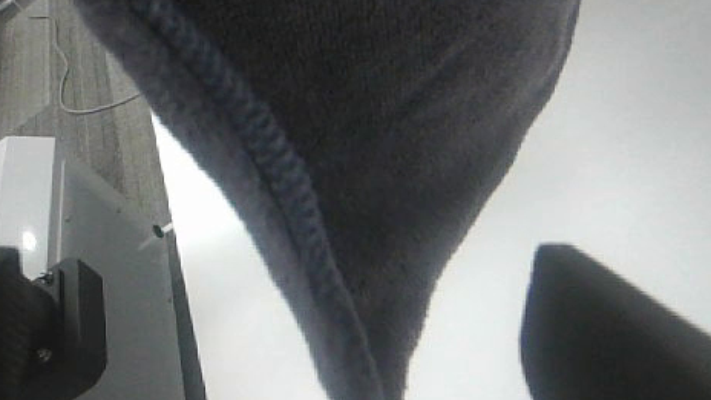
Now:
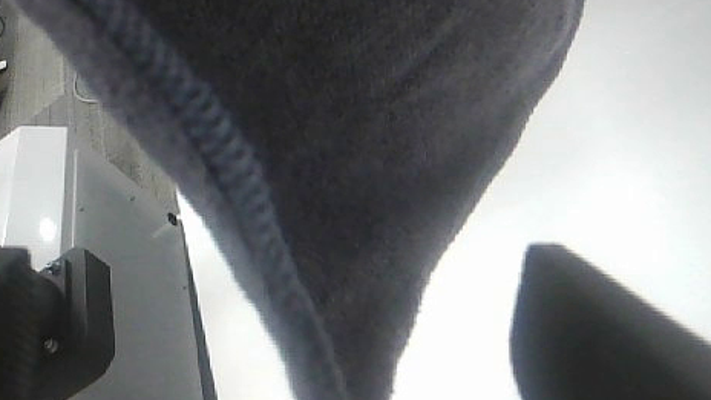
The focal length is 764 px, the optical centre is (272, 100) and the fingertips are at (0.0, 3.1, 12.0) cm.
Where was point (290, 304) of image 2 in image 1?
[332, 298]
